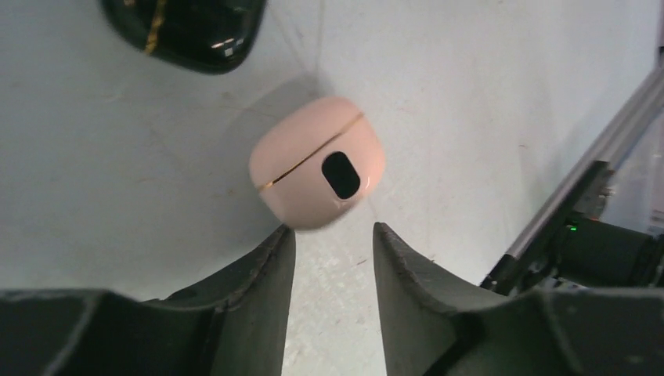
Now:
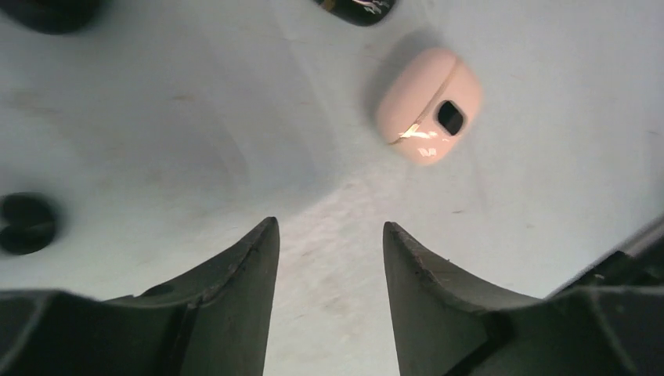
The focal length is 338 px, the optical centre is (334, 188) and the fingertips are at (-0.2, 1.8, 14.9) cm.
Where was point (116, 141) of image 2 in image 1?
out of view
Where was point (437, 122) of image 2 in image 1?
[325, 174]
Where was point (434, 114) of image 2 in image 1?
[321, 167]
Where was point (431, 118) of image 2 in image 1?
[321, 175]
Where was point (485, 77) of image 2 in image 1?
[375, 113]
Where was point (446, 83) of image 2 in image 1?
[340, 134]
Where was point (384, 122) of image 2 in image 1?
[255, 174]
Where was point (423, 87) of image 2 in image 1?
[307, 138]
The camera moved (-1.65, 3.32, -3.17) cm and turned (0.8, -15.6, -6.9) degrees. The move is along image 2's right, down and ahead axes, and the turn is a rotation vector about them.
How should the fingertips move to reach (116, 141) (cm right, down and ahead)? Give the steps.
Same point in image 1: out of view, so can't triangulate
Depth by eye ≈ 14.0 cm
Right of the camera = (x − centre x) × depth ÷ focal length = (116 − 334) × 14.0 ÷ 338 = -9.0 cm
Down from the camera = (y − centre y) × depth ÷ focal length = (141 − 188) × 14.0 ÷ 338 = -1.9 cm
From the fingertips = (right, down, depth) − fingertips = (-9.0, -1.9, 14.0) − (-0.2, 1.8, 14.9) = (-8.8, -3.7, -0.9) cm
Between the fingers? no
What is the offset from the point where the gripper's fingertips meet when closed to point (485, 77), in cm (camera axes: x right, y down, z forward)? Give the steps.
Same point in image 1: (375, 113)
Lens distortion: small
Corrected for the turn = (375, 113) rotated by (-0.8, 15.6, 6.9) degrees = (483, 124)
Shift in y = 124 − 77 = 47 px
Pixels from centre = 124 − 188 = -64 px
Depth = (focal length × move down − pixels from centre × move ahead) ÷ shift = (338 × 3.32 − (-64) × (-3.17)) ÷ 47 = (1122.16 − 202.88) ÷ 47 = 919.28 ÷ 47 = 19.6 cm
Right of the camera = (x − centre x) × depth ÷ focal length = (485 − 334) × 19.6 ÷ 338 = 8.8 cm
Down from the camera = (y − centre y) × depth ÷ focal length = (77 − 188) × 19.6 ÷ 338 = -6.4 cm
From the fingertips = (right, down, depth) − fingertips = (8.8, -6.4, 19.6) − (-0.2, 1.8, 14.9) = (9.0, -8.2, 4.7) cm
Between the fingers? no
